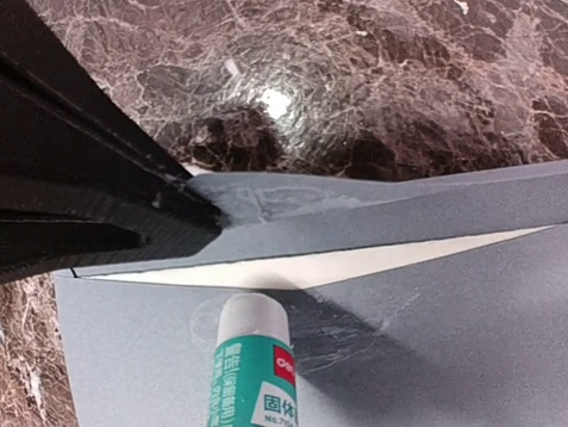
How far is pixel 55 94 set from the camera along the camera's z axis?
0.05 m

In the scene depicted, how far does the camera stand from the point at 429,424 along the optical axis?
0.11 metres

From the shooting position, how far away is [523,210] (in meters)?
0.11

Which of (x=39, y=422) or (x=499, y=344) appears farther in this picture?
(x=39, y=422)

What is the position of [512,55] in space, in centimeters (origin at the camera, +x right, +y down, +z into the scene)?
(7.2, -5.0, 10.9)

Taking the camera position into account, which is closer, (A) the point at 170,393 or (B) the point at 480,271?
(B) the point at 480,271

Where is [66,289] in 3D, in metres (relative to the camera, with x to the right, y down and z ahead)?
(-0.094, 0.032, 0.157)

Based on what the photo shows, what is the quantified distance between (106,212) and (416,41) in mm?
106

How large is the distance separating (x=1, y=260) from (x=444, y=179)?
0.376ft

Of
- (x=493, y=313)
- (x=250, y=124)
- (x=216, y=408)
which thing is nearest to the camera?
(x=216, y=408)

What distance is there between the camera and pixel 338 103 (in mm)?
126

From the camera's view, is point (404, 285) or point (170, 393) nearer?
point (404, 285)

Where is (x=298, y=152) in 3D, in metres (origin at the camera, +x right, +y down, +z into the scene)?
(0.005, -0.019, 0.129)

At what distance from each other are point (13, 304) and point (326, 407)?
0.517 ft

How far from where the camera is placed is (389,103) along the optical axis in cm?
12.1

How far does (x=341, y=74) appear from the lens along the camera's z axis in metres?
0.12

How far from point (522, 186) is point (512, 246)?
0.02m

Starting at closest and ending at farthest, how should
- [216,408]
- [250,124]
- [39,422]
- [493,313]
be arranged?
[216,408], [493,313], [250,124], [39,422]

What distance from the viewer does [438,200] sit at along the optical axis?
0.11m

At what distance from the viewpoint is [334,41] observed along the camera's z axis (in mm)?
126

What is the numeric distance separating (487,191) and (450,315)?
3.8 cm

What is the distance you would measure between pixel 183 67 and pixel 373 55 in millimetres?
68

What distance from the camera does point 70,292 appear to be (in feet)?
0.51
